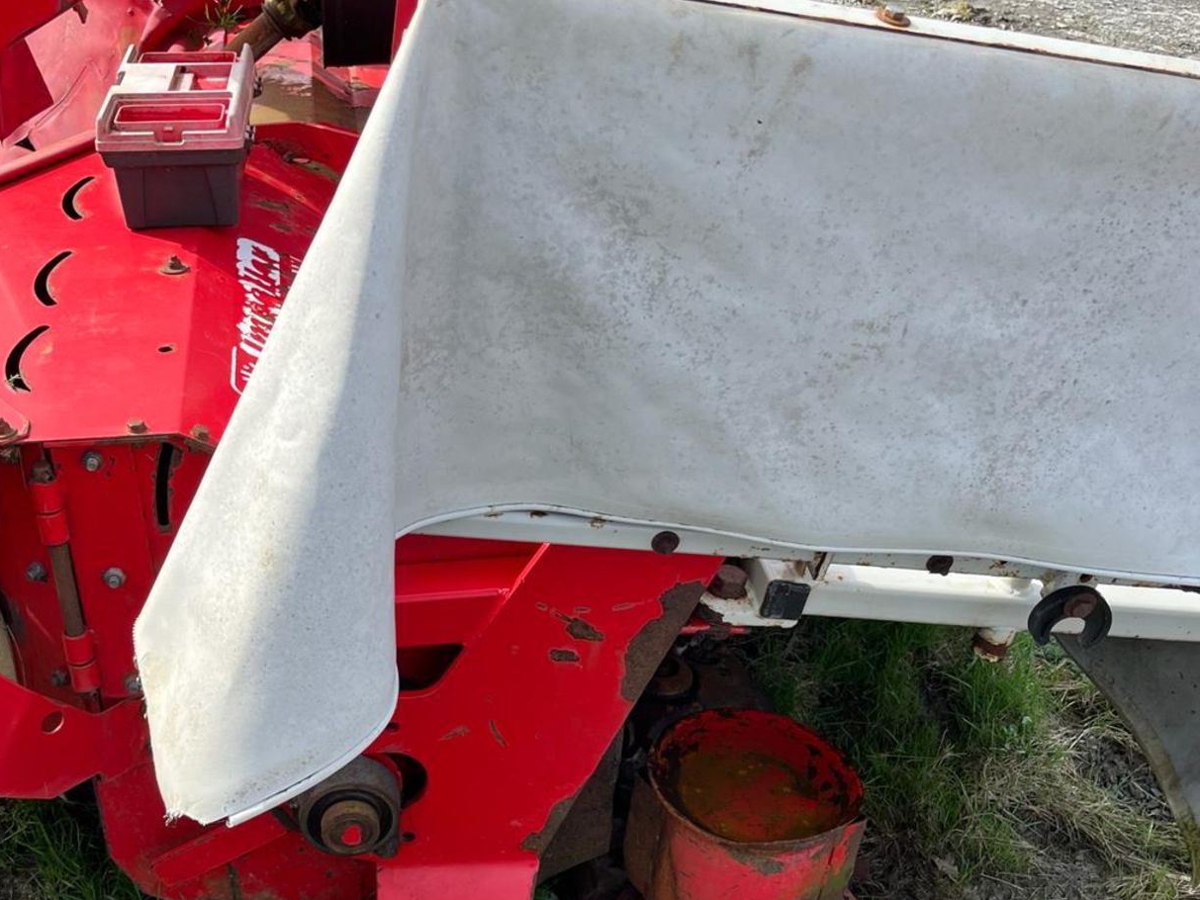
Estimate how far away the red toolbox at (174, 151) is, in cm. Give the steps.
Edge pixels: (174, 55), (174, 229)
Real span ≈ 25.1 cm
Apparent span = 229 − 55 = 174 px
Focal length ≈ 1400 px
Depth = focal length × real span ÷ apparent span = 1400 × 25.1 ÷ 174 = 202.0 cm
